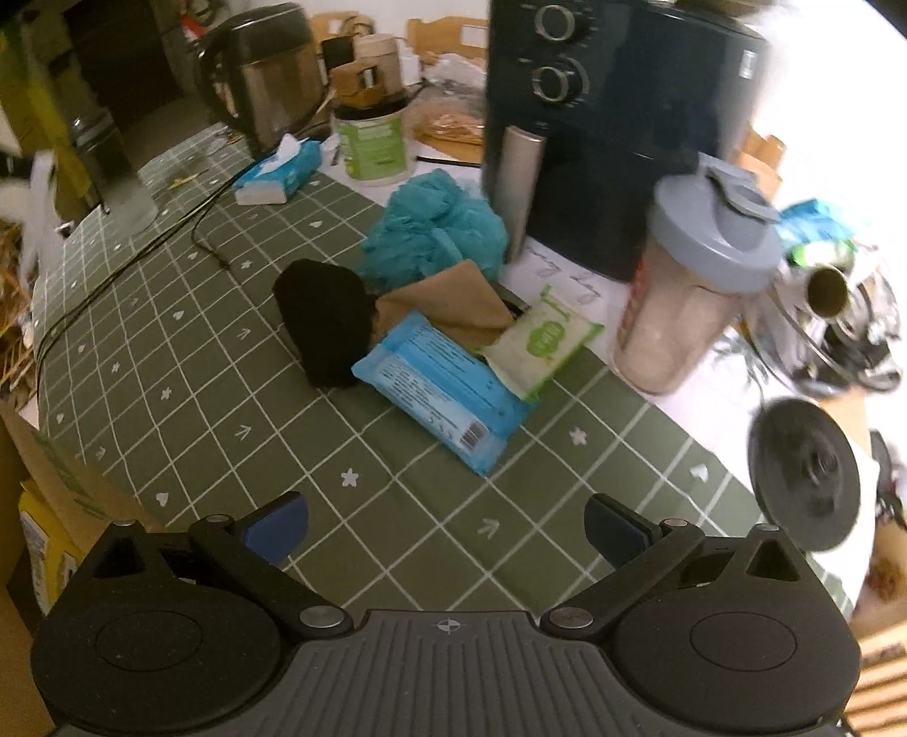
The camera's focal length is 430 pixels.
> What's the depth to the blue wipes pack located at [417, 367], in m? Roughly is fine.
0.31
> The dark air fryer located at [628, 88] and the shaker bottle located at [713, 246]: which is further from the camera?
dark air fryer
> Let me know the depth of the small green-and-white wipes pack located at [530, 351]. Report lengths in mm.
319
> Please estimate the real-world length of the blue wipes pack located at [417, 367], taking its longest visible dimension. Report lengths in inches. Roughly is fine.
5
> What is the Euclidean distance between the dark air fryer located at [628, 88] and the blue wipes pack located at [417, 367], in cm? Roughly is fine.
26
